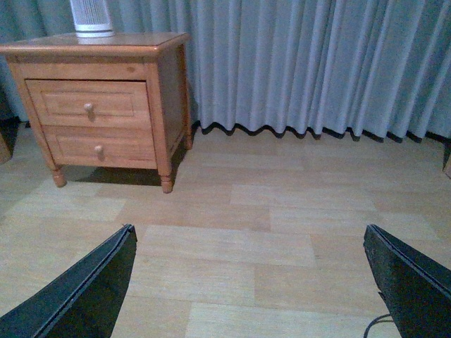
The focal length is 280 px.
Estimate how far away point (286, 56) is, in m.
1.11
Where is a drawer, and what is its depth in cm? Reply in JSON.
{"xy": [80, 103], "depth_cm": 83.5}
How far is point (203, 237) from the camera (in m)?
0.84
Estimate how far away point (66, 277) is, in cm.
7.3
